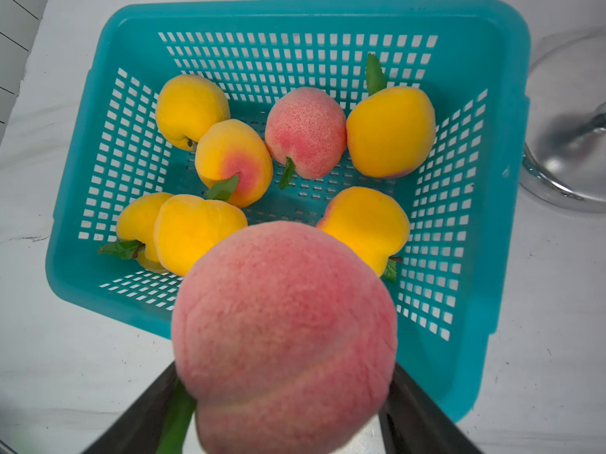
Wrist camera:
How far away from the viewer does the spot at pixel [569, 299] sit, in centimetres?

Close to 24.5 centimetres.

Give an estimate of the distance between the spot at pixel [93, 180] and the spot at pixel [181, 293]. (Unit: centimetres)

Roughly 24.5 centimetres.

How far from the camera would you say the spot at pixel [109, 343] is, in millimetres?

Somewhere near 313 millimetres.

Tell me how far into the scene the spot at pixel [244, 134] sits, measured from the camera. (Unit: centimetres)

Estimated at 23.8 centimetres.

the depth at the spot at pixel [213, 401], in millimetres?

Depth: 68 millimetres.

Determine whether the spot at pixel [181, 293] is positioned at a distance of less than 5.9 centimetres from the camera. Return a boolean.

false

